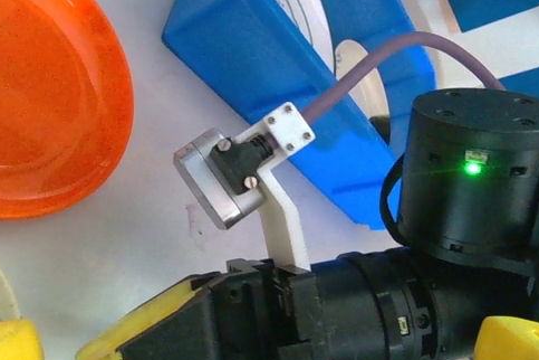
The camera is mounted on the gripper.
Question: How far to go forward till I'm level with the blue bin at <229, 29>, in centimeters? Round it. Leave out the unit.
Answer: 24

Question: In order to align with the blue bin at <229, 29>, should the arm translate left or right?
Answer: left

